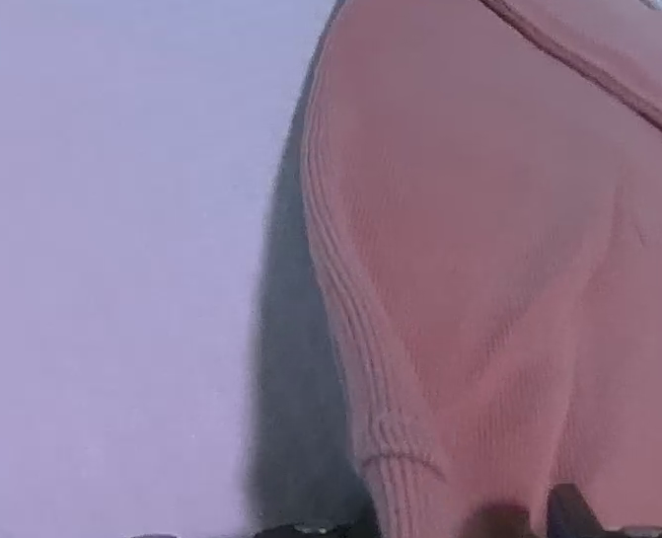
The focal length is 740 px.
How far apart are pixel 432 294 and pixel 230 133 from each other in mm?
67

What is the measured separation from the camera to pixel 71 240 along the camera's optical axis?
149 millimetres

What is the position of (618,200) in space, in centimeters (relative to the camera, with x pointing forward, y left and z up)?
(24.8, -10.1, 2.5)

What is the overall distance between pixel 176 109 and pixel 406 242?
0.228ft

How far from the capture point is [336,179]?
0.623 ft

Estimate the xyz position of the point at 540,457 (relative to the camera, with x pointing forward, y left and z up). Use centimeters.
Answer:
(16.4, -4.8, -4.4)

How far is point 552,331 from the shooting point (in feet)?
0.638

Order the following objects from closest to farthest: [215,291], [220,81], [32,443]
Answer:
1. [32,443]
2. [215,291]
3. [220,81]

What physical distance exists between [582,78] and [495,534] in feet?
0.780

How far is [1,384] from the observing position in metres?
0.125

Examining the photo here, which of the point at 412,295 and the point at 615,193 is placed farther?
the point at 615,193

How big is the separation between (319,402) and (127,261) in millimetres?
51

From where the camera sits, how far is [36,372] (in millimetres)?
130

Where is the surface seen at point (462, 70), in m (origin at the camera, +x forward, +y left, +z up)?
(0.265, -0.047, 0.074)

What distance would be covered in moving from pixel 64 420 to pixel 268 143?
96 mm

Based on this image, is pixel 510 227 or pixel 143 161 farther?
pixel 510 227

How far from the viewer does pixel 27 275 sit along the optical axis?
139mm

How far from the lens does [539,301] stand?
0.655 ft

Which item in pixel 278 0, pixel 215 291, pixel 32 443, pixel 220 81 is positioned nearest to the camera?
pixel 32 443

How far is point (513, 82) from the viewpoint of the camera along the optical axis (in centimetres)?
28.0

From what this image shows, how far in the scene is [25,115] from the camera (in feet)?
0.526

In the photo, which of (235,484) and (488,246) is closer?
(235,484)
